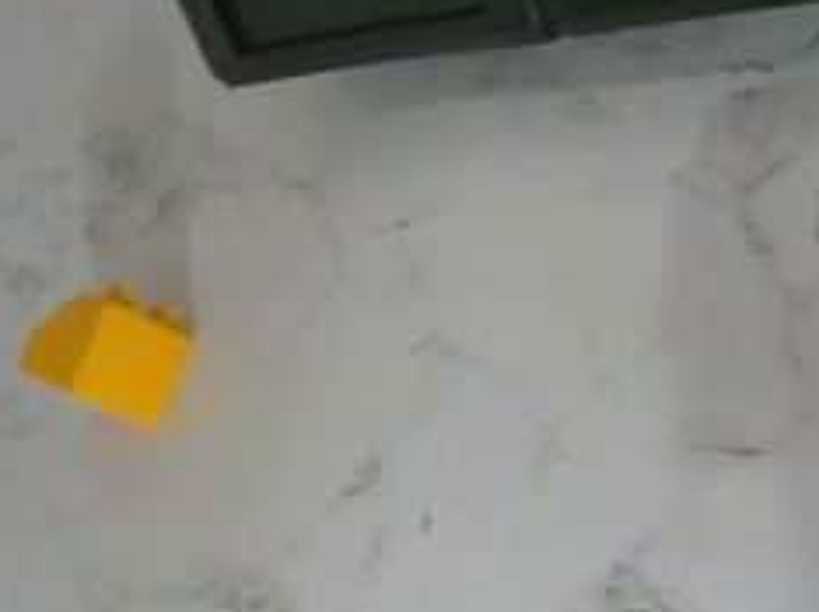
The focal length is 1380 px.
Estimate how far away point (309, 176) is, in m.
0.402
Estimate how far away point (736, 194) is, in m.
0.312
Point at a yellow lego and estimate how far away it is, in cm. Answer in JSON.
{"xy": [110, 351], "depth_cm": 38.9}
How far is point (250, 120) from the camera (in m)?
0.426
